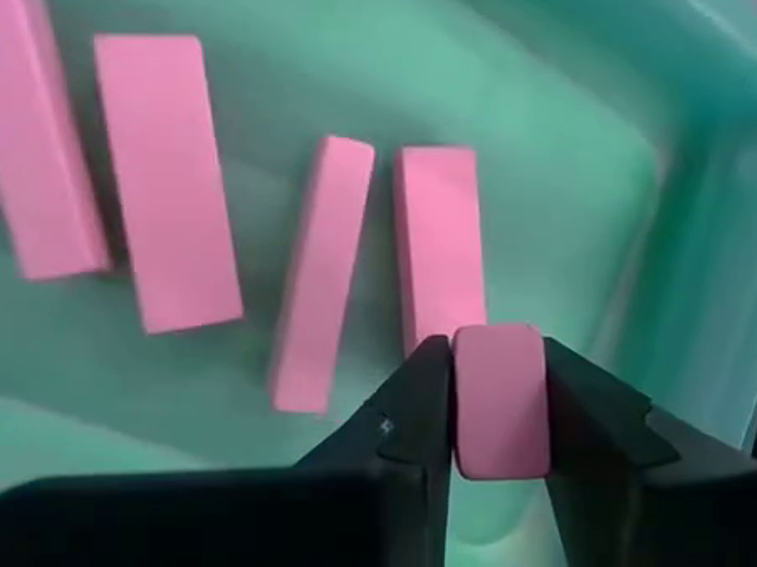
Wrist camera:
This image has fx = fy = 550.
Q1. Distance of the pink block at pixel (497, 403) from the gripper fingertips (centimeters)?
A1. 2.0 centimeters

